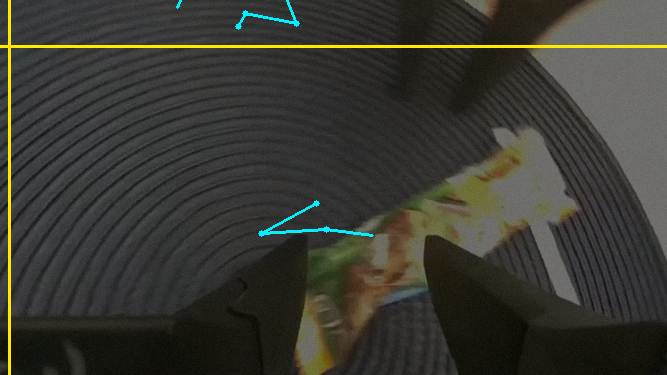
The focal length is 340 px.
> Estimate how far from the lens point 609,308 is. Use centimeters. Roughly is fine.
About 15 centimetres.
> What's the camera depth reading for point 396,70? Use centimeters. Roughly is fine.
About 16 centimetres.
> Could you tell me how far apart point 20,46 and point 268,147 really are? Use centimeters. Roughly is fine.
About 10 centimetres.
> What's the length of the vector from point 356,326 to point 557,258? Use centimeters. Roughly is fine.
About 10 centimetres.
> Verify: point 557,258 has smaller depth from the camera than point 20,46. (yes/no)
No.
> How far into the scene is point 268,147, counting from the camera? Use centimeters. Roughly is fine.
About 14 centimetres.
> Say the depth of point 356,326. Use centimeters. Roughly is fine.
About 13 centimetres.
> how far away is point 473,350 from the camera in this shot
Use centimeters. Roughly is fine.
About 8 centimetres.
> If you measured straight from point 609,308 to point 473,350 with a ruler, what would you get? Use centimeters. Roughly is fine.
About 12 centimetres.
